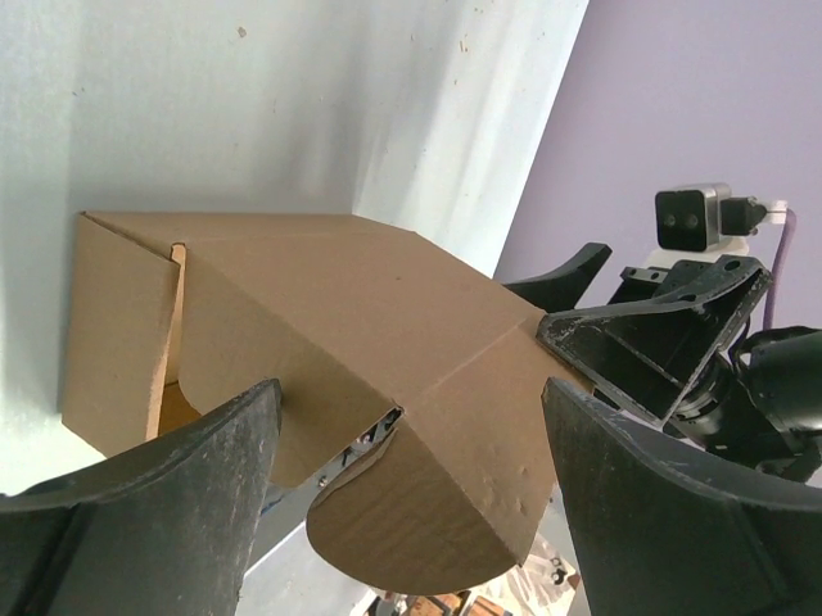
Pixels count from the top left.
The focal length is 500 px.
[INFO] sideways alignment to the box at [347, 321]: 0.018 m to the left.
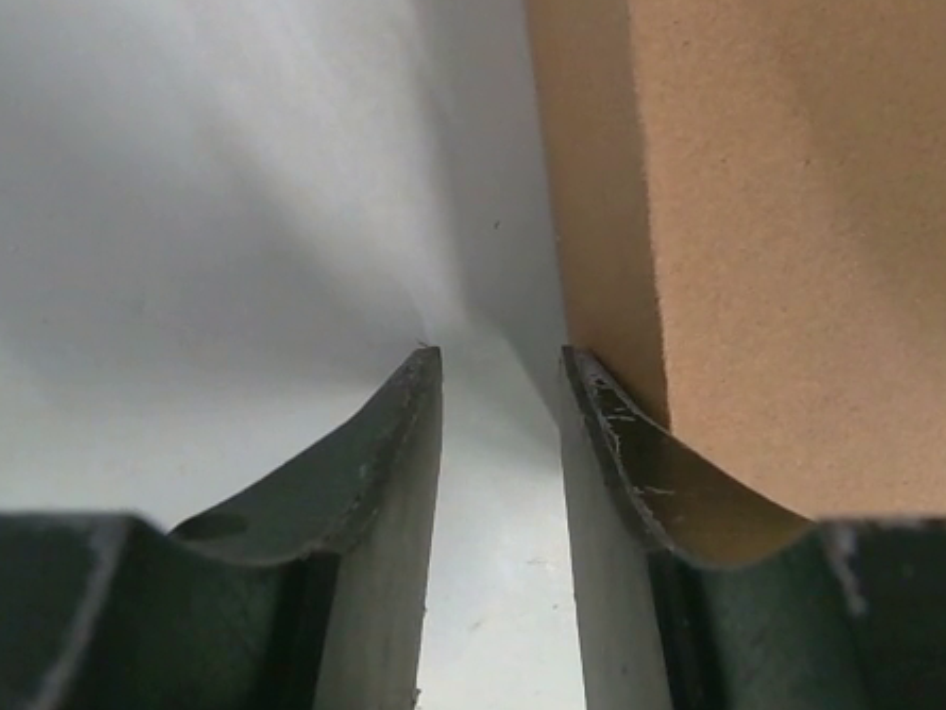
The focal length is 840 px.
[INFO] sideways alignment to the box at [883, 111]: 0.078 m to the right.
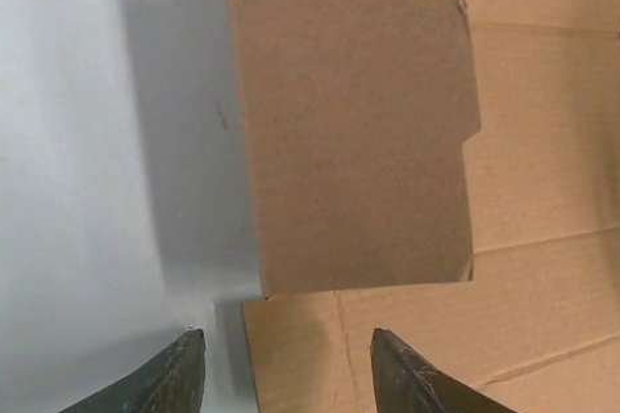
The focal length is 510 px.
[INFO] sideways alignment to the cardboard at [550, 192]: 0.114 m to the right.
